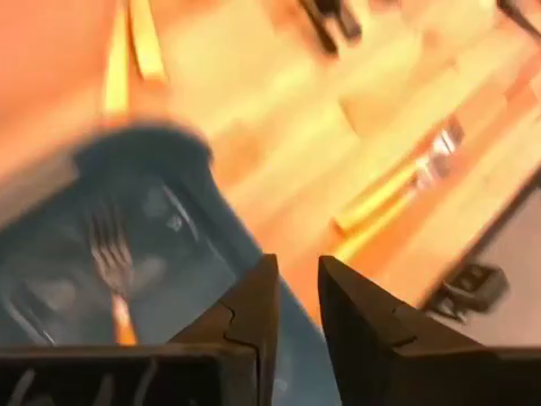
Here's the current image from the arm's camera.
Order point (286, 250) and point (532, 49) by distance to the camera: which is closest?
Point (286, 250) is in front.
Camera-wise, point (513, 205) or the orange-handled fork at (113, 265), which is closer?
That's the orange-handled fork at (113, 265).
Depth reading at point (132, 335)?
The camera is 29.2 cm from point (132, 335).
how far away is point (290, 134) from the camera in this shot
Point (290, 134) sits about 34.3 cm away.
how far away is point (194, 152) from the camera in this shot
31.1 cm from the camera.
